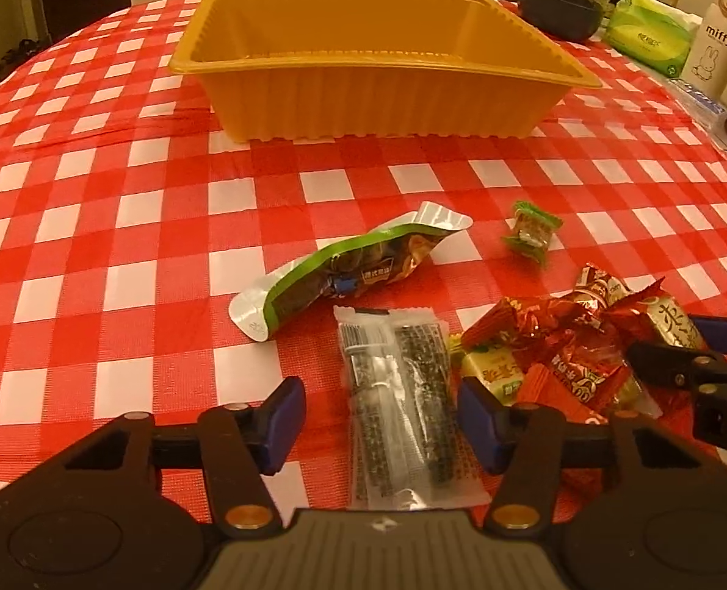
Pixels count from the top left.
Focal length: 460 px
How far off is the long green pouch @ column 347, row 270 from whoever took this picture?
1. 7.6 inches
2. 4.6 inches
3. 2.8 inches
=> 1. 7.6 inches
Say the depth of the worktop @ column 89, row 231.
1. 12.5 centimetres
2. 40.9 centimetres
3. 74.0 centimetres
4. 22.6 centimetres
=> 4. 22.6 centimetres
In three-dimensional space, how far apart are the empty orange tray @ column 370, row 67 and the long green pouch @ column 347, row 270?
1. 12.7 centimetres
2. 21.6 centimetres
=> 1. 12.7 centimetres
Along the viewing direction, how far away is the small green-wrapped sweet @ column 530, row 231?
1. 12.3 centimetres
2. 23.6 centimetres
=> 2. 23.6 centimetres
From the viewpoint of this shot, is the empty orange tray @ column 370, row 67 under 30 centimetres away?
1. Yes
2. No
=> 1. Yes
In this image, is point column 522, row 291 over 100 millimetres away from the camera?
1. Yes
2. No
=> 1. Yes
